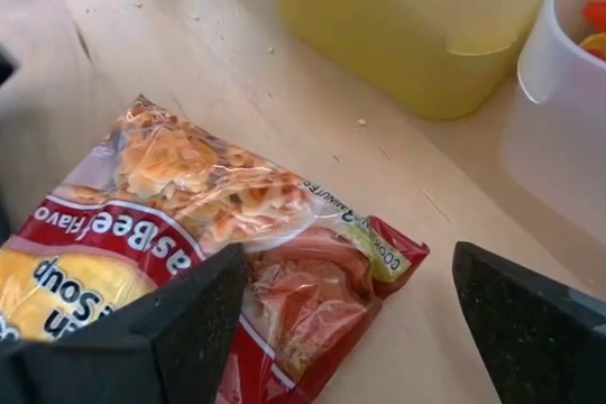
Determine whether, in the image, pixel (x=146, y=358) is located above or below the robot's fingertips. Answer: Pixel (x=146, y=358) appears below the robot's fingertips in the image.
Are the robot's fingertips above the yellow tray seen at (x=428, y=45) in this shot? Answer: No.
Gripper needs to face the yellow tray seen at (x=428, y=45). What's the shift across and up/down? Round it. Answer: The move is 3 cm to the right and 6 cm up.
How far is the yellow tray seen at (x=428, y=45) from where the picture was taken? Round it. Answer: Somewhere near 13 cm.
